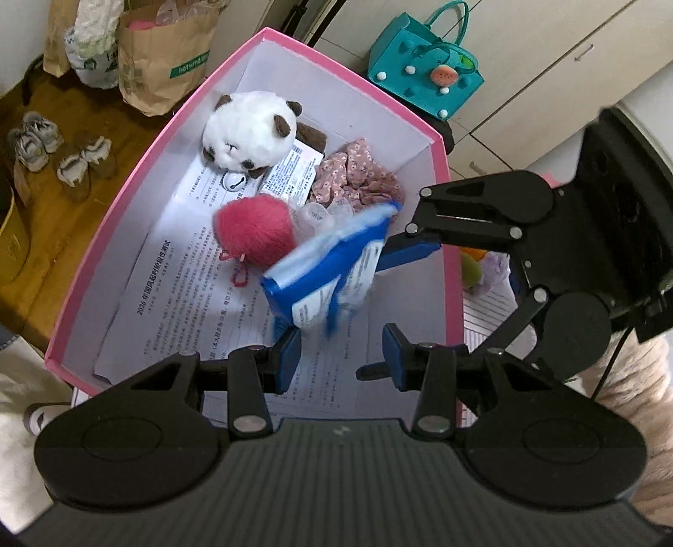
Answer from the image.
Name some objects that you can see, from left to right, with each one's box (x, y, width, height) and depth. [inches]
1. pink white box: [45, 29, 418, 366]; 8.7 in
2. printed paper sheet: [95, 158, 273, 266]; 7.7 in
3. brown paper bag: [118, 3, 102, 113]; 24.4 in
4. white panda plush: [202, 91, 100, 87]; 8.1 in
5. pink fluffy pompom: [214, 194, 82, 74]; 8.6 in
6. teal handbag: [368, 0, 116, 120]; 26.8 in

